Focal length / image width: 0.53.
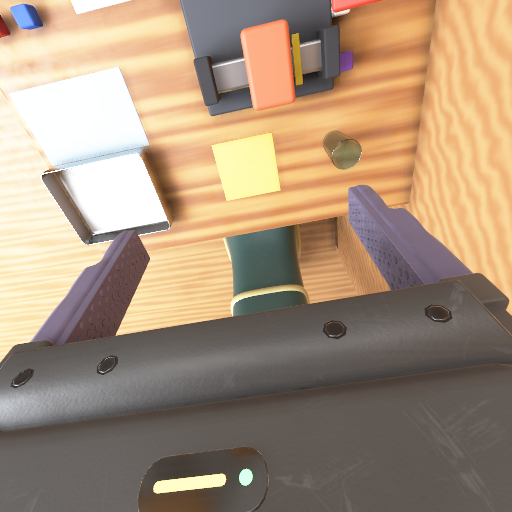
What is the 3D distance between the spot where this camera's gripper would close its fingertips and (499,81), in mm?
468

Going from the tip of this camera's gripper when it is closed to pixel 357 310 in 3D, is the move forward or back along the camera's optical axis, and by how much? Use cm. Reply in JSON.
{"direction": "back", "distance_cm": 9.0}

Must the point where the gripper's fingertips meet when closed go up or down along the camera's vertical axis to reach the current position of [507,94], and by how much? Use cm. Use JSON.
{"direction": "up", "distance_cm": 19.9}

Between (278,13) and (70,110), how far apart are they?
422 millimetres

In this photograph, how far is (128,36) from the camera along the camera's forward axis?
19.44 inches

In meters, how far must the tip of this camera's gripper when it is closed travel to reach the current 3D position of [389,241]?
0.07

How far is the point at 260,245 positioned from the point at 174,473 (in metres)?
1.12

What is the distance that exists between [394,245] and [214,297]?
185.5 cm

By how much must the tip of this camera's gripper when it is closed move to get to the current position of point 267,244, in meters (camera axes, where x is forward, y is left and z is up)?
(1.005, -0.054, 0.030)

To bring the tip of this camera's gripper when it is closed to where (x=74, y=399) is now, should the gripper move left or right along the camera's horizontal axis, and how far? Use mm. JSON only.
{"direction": "left", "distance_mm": 30}

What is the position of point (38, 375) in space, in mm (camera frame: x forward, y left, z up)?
(65, 50, -27)

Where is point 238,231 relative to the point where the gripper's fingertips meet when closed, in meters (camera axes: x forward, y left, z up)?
(0.575, 0.038, 0.046)

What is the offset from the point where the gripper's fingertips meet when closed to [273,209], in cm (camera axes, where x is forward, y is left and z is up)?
(54.3, -5.0, 9.7)

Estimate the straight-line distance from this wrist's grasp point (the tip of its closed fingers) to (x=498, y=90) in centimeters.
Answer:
46.7

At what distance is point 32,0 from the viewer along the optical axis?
1.518ft

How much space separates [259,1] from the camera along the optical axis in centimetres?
45.6

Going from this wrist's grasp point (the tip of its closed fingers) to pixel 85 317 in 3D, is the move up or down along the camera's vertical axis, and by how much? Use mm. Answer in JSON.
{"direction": "down", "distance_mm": 38}

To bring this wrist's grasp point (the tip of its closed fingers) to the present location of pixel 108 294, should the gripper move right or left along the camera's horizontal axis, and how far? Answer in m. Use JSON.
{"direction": "left", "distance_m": 0.054}

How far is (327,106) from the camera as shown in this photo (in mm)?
568

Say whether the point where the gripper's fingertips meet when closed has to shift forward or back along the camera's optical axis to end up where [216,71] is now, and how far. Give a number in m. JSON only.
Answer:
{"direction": "forward", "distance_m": 0.324}
